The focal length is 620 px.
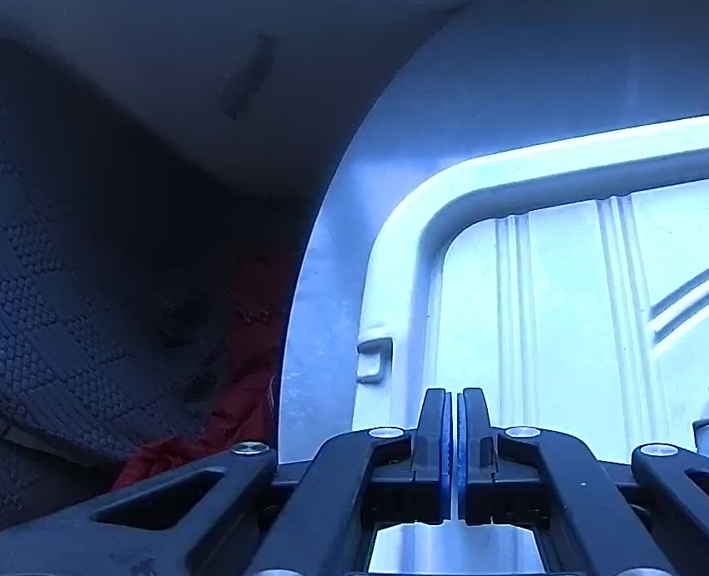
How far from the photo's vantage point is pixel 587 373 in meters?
0.169

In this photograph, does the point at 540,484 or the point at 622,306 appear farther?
the point at 622,306

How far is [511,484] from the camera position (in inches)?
3.70

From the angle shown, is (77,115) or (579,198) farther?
(77,115)

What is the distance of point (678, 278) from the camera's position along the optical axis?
0.175 meters

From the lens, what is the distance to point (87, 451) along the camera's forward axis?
2.051 ft

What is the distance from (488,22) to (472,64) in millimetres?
78

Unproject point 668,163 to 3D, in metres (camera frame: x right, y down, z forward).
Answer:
(0.105, -0.042, 0.189)

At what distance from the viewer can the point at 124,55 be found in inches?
27.81

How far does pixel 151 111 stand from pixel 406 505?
0.790 metres

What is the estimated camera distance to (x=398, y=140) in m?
0.525

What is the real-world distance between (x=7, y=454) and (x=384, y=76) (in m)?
0.607

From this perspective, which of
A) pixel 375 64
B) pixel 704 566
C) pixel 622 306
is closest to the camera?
pixel 704 566

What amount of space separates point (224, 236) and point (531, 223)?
30.08 inches

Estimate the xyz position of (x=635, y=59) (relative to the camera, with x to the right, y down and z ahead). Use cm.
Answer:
(27.2, -22.7, 54.4)

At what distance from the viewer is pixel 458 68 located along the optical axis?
1.872 feet

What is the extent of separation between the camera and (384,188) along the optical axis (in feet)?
1.623

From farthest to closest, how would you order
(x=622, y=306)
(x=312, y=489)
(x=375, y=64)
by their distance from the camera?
(x=375, y=64) > (x=622, y=306) > (x=312, y=489)

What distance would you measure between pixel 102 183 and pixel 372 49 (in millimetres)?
373

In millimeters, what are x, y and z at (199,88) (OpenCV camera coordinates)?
(-203, -247, 753)

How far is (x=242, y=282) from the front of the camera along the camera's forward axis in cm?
85.5

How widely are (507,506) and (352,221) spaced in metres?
0.395

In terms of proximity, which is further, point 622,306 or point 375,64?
point 375,64
